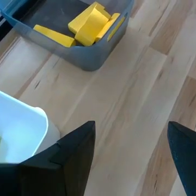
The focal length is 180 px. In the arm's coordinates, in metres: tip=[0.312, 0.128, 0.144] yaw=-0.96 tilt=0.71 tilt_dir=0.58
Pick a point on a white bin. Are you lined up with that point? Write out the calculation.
White bin: pixel (8, 117)
Spot straight below the gripper: (123, 151)
Gap right in the picture ≈ -0.171 m
Gap up in the picture ≈ 0.047 m
Picture right, in the arm's axes = (cos(yaw), sin(yaw)) = (cos(-0.96), sin(-0.96)) = (0.574, -0.819)
Picture up, in the arm's axes = (-sin(yaw), cos(yaw)) = (0.819, 0.574)
Move = gap right × picture right + gap up × picture up = -0.171 × (0.574, -0.819) + 0.047 × (0.819, 0.574) = (-0.060, 0.167) m
Goal = tip + move = (0.312, 0.128) + (-0.060, 0.167) = (0.252, 0.295) m
Distance to move = √((-0.060)² + 0.167²) = 0.177 m
Lined up (within 0.02 m)? 0.177 ≥ 0.02, so no
